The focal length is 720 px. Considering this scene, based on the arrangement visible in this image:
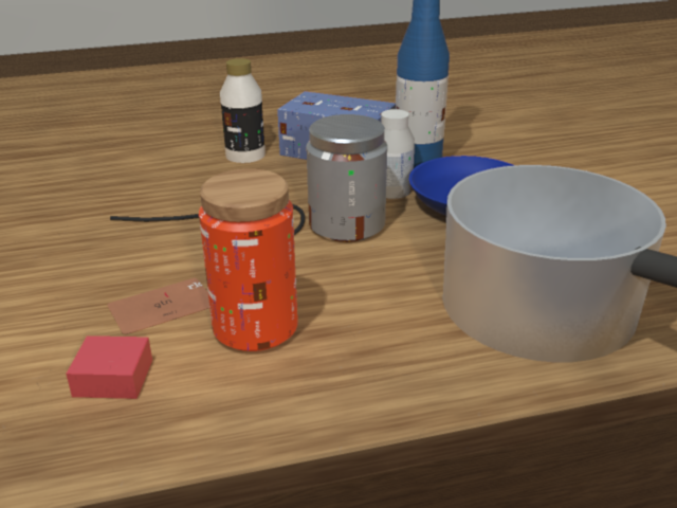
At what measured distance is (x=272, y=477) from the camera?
486 mm

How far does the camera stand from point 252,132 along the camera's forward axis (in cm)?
90.2

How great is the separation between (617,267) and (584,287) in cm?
2.7

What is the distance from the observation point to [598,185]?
0.651 m

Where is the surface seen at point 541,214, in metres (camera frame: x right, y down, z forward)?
(0.191, -0.037, 0.688)

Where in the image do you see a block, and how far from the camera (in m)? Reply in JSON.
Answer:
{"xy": [110, 367], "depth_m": 0.530}

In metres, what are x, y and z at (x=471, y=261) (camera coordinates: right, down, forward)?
(0.104, 0.006, 0.570)

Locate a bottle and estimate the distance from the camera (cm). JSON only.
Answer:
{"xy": [242, 113], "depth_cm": 88.5}

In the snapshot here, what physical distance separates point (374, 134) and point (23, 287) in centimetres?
36.2

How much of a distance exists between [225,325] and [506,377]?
22.2cm

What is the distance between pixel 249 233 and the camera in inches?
20.63

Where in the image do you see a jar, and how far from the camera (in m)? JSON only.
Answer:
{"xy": [249, 258], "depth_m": 0.535}

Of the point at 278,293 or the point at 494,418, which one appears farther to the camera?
the point at 278,293

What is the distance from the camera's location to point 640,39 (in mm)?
1412

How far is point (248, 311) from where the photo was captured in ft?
1.833

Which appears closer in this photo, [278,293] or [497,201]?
[278,293]

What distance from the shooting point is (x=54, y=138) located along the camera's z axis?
3.279 feet

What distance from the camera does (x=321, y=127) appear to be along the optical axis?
711 millimetres

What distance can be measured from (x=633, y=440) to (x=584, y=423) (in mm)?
1289
